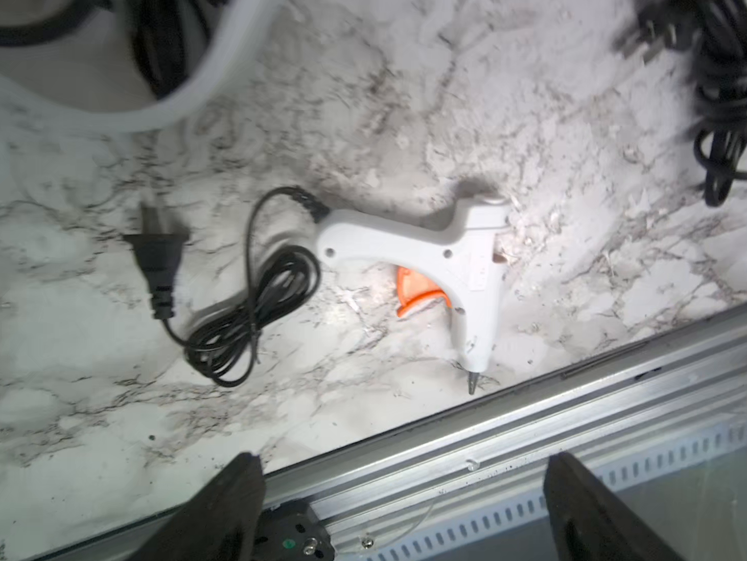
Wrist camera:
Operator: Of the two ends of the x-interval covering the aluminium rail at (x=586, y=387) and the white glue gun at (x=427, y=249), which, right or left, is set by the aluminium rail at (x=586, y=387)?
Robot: Right.
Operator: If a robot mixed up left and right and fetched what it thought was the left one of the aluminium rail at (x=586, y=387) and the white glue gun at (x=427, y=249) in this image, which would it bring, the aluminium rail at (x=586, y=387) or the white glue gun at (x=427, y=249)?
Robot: The aluminium rail.
